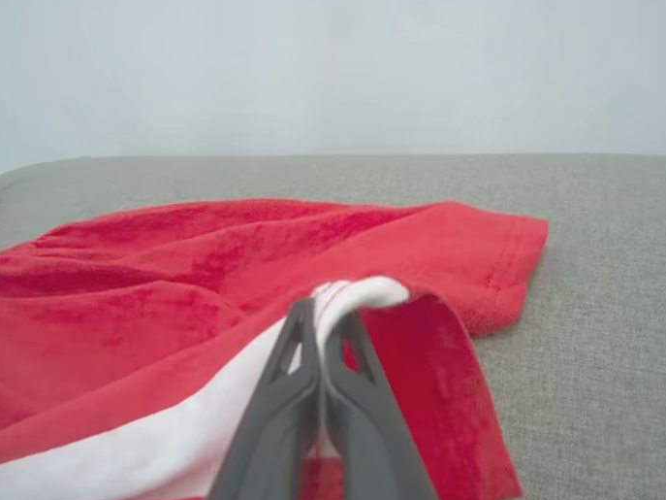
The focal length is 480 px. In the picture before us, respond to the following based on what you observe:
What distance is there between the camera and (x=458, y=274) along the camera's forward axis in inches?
8.46

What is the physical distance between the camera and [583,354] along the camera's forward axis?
0.648ft

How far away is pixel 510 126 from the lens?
1.785 feet

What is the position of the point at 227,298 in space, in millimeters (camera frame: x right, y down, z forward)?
(-56, 26, 253)

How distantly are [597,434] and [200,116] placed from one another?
650 millimetres

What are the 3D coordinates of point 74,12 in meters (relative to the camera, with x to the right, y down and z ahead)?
(-0.357, -0.328, 0.691)

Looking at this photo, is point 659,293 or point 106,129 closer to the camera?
point 659,293

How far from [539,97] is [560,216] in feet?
0.912

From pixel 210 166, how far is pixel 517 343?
1.151 ft

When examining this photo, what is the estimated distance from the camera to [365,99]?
1.949ft

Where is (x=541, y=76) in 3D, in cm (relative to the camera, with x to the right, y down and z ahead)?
(21.9, -18.0, 50.9)

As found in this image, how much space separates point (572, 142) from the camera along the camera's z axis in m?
0.527

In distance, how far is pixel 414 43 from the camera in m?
0.543

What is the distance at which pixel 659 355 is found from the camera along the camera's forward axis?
19.0cm

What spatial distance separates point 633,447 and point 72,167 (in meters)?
0.587

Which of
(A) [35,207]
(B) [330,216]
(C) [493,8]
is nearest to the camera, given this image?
(B) [330,216]

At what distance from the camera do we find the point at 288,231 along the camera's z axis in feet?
0.904

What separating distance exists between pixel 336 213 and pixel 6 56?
77.1 centimetres

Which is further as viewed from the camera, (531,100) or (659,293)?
(531,100)

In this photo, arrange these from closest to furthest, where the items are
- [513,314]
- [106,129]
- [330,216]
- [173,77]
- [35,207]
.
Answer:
[513,314], [330,216], [35,207], [173,77], [106,129]

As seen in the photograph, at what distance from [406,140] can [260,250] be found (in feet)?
1.237

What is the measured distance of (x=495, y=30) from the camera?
0.507 metres

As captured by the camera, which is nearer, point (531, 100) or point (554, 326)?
point (554, 326)
